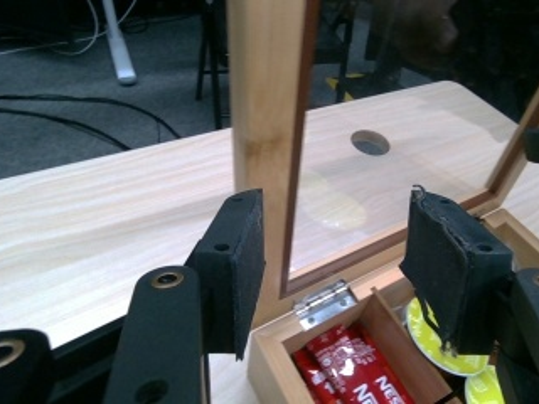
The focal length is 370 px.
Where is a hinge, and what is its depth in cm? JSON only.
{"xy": [325, 303], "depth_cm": 21.8}
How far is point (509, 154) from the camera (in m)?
0.264
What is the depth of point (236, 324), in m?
0.078
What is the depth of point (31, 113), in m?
1.285
